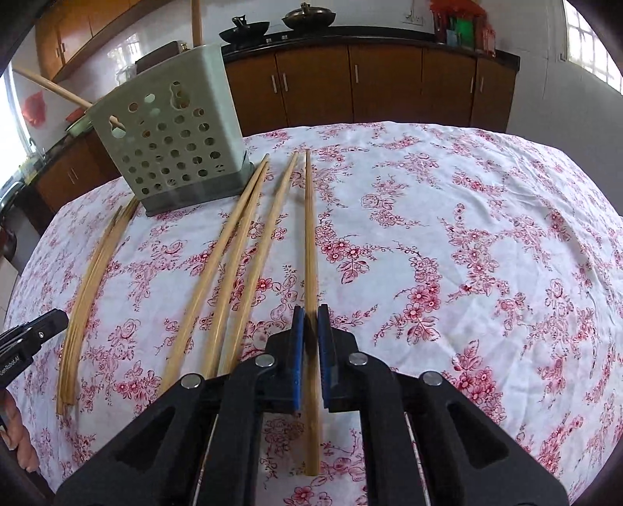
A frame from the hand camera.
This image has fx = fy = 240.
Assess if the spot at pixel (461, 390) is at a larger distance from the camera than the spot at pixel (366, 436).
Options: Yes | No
Yes
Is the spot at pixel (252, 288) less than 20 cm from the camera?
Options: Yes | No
Yes
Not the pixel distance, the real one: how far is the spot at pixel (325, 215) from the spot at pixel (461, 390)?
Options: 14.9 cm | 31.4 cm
14.9 cm
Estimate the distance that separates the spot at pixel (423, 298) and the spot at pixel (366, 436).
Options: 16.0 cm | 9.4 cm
9.4 cm
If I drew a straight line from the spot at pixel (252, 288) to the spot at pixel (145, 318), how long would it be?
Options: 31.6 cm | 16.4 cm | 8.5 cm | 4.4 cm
8.5 cm
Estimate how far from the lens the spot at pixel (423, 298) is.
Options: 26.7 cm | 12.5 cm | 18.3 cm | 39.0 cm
12.5 cm
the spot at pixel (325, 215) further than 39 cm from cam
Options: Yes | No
No
